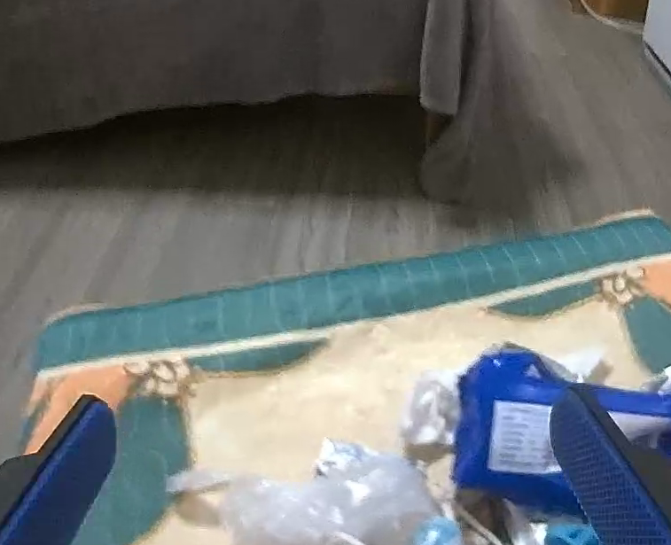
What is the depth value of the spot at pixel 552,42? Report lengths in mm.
1225 millimetres from the camera.
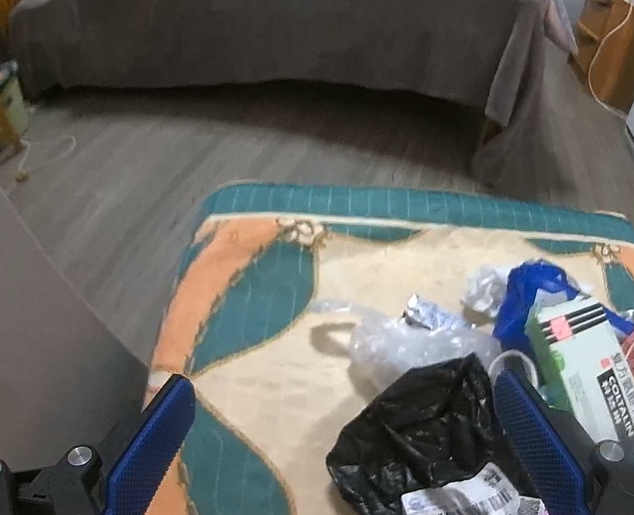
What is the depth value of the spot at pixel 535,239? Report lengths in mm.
326 millimetres from the camera.
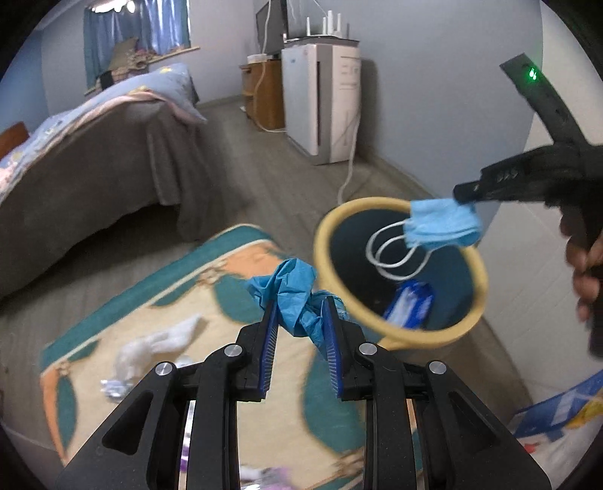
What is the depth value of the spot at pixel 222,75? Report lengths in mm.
2210 millimetres from the camera.
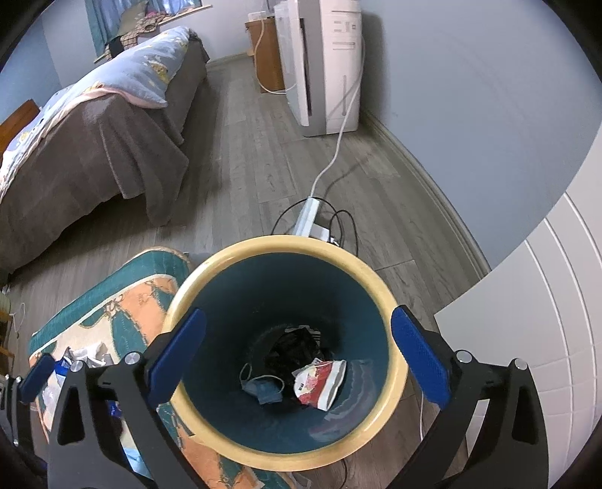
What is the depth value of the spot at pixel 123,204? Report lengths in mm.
762 millimetres from the camera.
